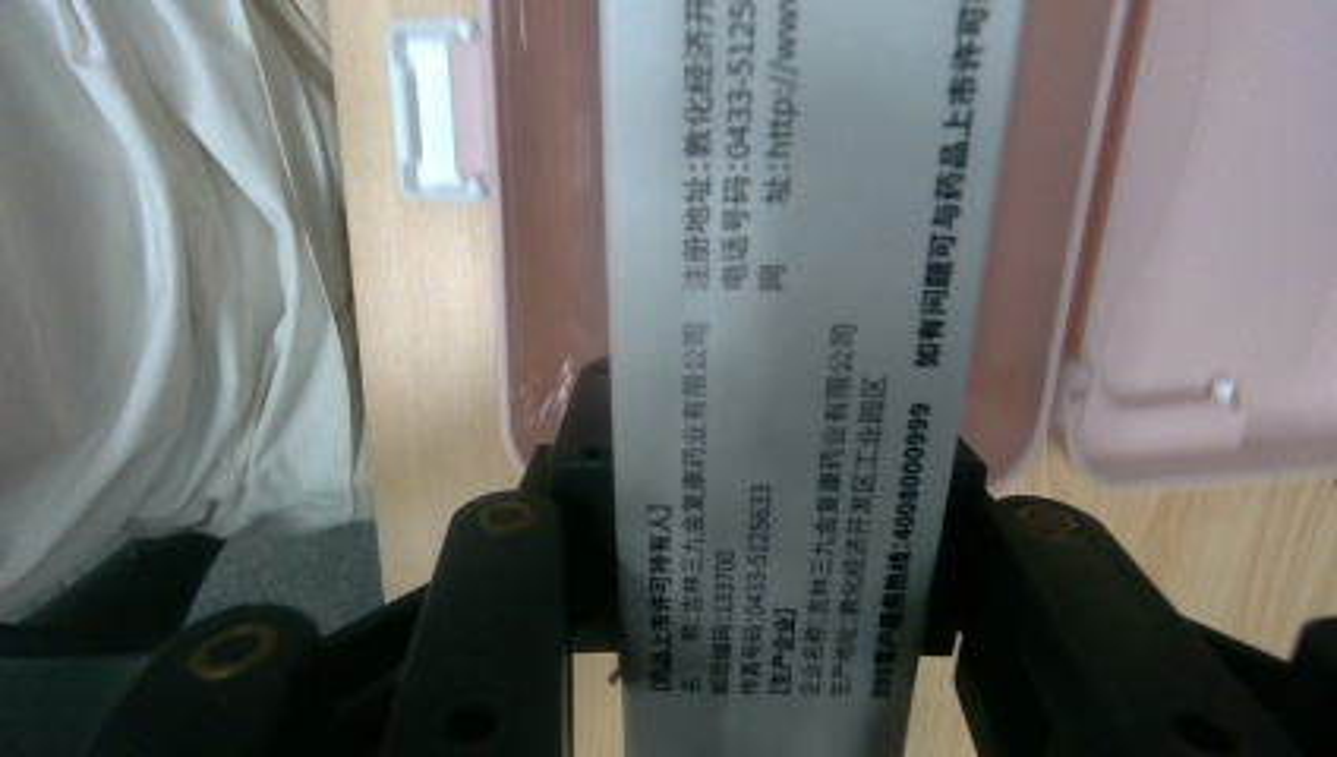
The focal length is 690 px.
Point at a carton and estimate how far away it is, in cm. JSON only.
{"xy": [805, 316], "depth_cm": 6.3}
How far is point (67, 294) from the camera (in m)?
0.285
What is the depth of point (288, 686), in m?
0.055
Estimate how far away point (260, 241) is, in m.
0.321
